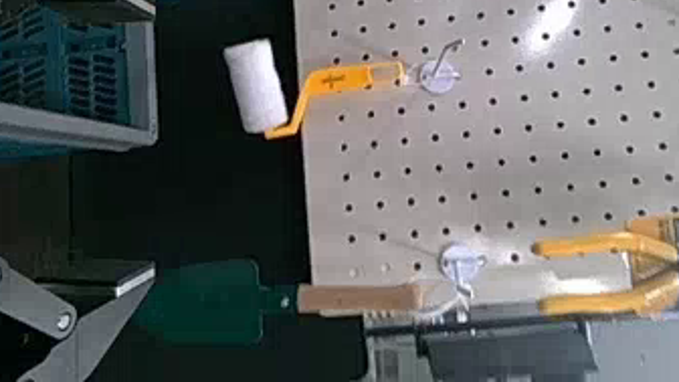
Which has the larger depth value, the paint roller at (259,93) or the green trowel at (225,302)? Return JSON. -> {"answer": "paint roller"}
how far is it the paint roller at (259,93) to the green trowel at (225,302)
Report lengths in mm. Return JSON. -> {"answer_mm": 178}
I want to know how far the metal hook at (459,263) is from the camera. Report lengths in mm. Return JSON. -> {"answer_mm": 389}
